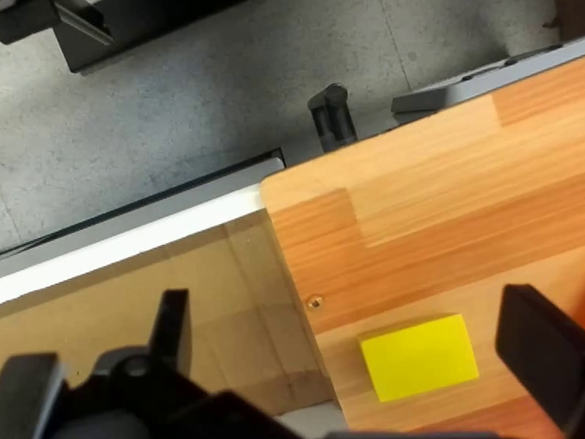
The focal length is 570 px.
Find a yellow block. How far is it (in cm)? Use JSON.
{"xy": [417, 357], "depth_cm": 26.9}
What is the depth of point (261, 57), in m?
0.832
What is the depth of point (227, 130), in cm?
85.8
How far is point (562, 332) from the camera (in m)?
0.130
